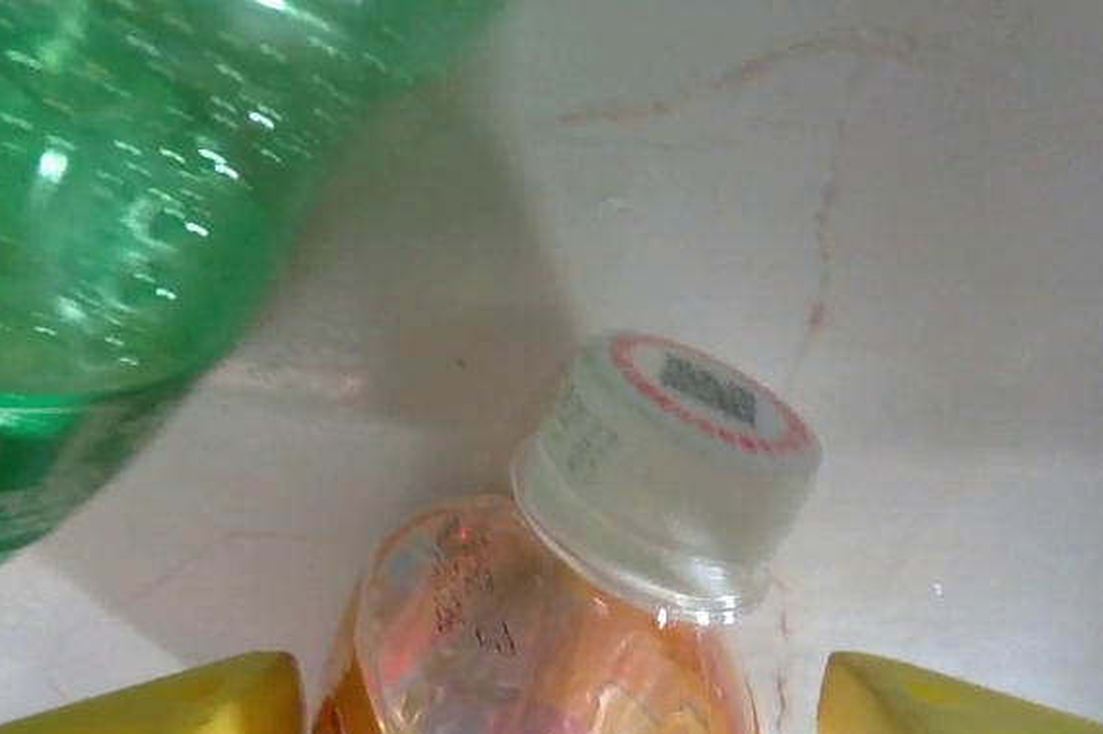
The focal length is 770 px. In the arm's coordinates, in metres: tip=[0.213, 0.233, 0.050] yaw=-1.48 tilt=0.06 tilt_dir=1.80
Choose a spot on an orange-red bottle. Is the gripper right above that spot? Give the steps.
Orange-red bottle: pixel (556, 711)
Spot straight below the gripper: (562, 692)
Gap right in the image ≈ 0.000 m
Gap up in the image ≈ 0.005 m (as if seen from straight overhead; perspective puts the point's pixel below the landing spot)
Image right, in the arm's axes = (cos(yaw), sin(yaw)) = (cos(-1.48), sin(-1.48)) = (0.091, -0.996)
Image up, in the arm's axes = (-sin(yaw), cos(yaw)) = (0.996, 0.091)
Move = gap right * image right + gap up * image up = 0.000 * (0.091, -0.996) + 0.005 * (0.996, 0.091) = (0.005, 0.000) m
New position = tip + move = (0.213, 0.233) + (0.005, 0.000) = (0.218, 0.233) m
Distance to move = sqrt(0.005^2 + 0.000^2) = 0.005 m
Lined up (within 0.02 m)? 0.005 < 0.02, so yes
